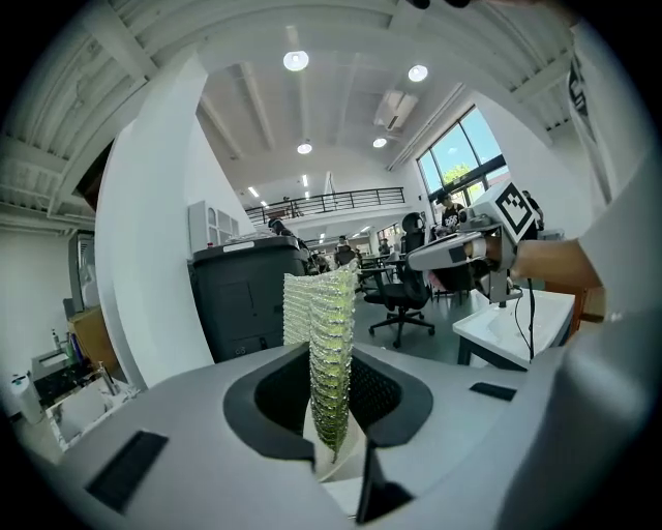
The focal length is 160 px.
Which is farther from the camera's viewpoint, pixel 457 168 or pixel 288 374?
pixel 457 168

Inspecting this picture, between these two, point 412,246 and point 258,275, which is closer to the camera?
point 258,275

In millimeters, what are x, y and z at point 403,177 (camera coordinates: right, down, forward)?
(3220, -3693, 5650)

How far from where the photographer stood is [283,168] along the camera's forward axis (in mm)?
5134

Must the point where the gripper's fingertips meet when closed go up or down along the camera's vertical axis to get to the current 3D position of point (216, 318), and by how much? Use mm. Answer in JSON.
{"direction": "down", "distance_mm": 180}

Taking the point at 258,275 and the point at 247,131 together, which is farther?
the point at 247,131

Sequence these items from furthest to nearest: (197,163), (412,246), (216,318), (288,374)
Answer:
(197,163)
(412,246)
(216,318)
(288,374)

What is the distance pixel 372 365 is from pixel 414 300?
1.327 meters

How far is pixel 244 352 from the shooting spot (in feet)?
1.998

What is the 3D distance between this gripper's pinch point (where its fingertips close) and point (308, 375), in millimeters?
35

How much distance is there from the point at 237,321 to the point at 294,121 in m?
5.962

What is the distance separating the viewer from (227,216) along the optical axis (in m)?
2.087

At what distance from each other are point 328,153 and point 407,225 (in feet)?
18.612

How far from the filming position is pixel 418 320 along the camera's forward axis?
135.4 cm

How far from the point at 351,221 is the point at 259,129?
4.591 meters

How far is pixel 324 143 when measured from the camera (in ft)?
16.469

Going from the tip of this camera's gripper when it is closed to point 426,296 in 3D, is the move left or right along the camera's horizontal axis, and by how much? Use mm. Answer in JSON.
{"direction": "right", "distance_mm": 838}

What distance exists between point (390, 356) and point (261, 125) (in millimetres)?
6208

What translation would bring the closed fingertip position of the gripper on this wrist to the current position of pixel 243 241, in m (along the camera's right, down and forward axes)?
(-0.335, -0.147, 0.457)

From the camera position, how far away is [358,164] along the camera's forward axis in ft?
17.891

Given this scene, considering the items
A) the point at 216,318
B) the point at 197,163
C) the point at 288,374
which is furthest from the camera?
the point at 197,163

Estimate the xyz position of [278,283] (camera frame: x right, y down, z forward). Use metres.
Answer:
(-0.215, 0.079, 0.675)

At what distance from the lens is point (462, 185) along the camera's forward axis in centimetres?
356.2

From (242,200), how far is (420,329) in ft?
21.693

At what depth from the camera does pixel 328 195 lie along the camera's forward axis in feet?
18.566

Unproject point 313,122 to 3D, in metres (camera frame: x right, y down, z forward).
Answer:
(-0.427, -4.660, 4.024)

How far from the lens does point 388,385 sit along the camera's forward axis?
0.062 meters
